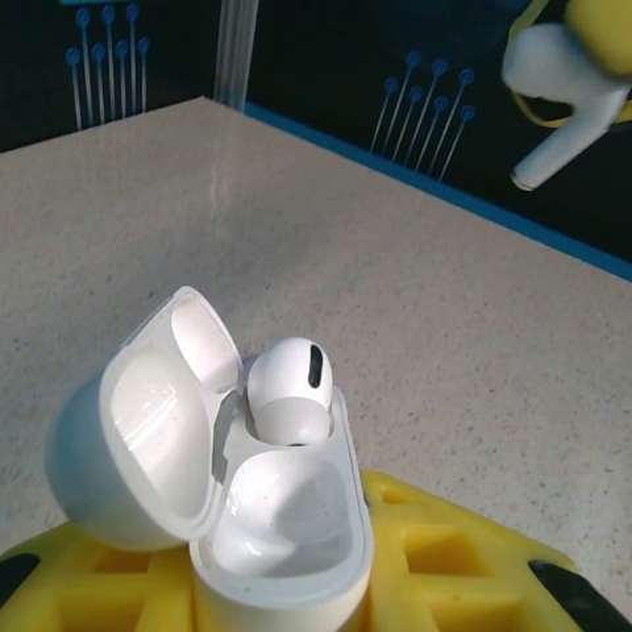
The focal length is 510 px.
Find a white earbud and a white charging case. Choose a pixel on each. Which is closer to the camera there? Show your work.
White earbud: at (547, 66), depth ≈ 9.5 cm
White charging case: at (158, 464), depth ≈ 5.7 cm
Comparison: 5.7 < 9.5
Closer: white charging case
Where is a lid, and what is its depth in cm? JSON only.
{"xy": [149, 497], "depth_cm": 5.1}
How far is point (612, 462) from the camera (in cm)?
36.8
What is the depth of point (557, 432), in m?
0.383
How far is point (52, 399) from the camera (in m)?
0.332
